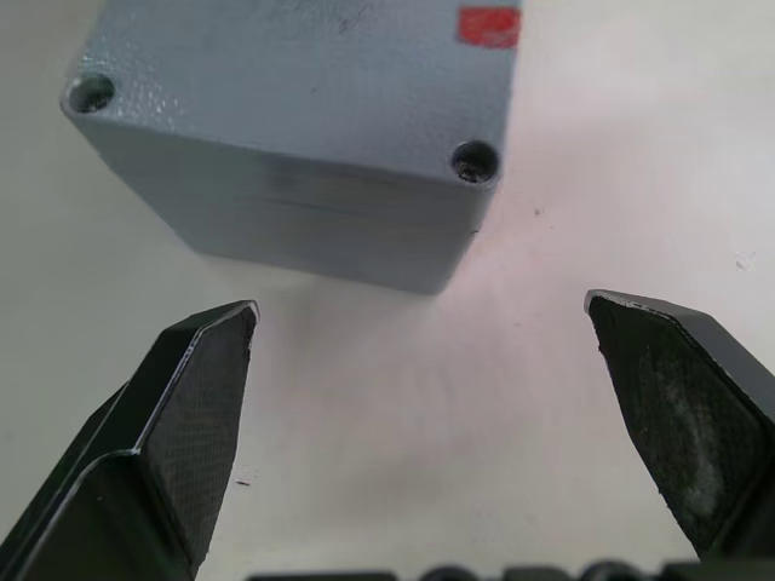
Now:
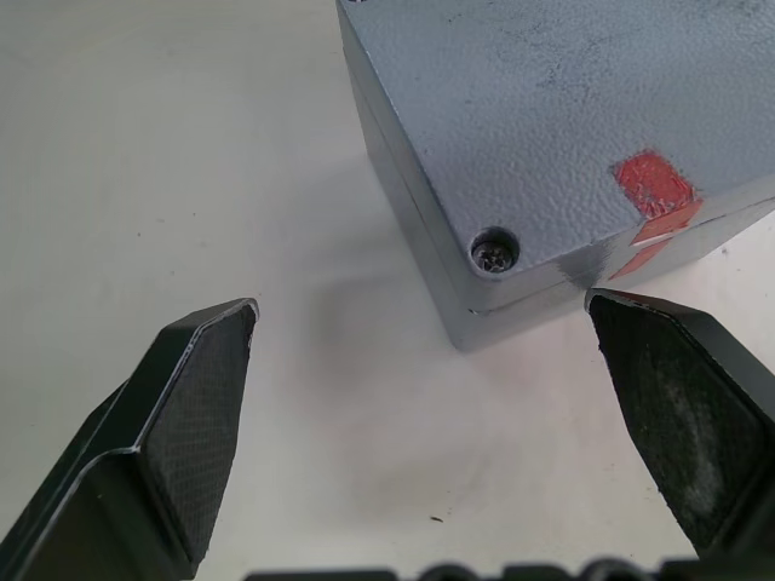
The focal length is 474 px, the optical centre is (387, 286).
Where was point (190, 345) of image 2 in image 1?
on the gripper
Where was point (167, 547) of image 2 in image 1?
on the gripper
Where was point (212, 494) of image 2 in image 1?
on the gripper
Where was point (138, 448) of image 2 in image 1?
on the gripper
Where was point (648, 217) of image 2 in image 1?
moved
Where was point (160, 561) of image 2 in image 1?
on the gripper
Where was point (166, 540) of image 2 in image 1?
on the gripper
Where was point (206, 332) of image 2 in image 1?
on the gripper
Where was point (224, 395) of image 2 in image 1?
on the gripper
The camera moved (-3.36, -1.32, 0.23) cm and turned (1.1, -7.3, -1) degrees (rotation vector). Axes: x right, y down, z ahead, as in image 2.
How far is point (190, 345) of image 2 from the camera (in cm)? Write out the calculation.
Same point in image 1: it moves with the camera, so can't triangulate
Estimated depth: about 7.2 cm
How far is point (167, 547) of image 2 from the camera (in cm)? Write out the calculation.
Same point in image 1: it moves with the camera, so can't triangulate
Estimated depth: about 6.5 cm
